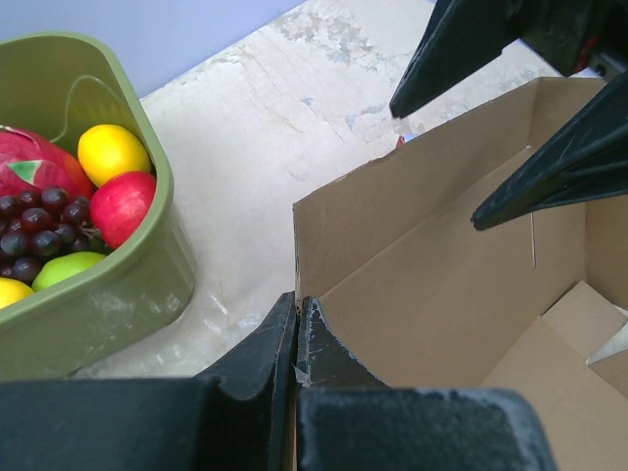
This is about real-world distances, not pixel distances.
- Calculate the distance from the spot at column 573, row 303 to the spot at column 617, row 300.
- ~4.2 centimetres.
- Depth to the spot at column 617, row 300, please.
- ~37.7 centimetres.
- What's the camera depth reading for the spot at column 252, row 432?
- ~4.7 centimetres.
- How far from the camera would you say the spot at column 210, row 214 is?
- ~46.0 centimetres.
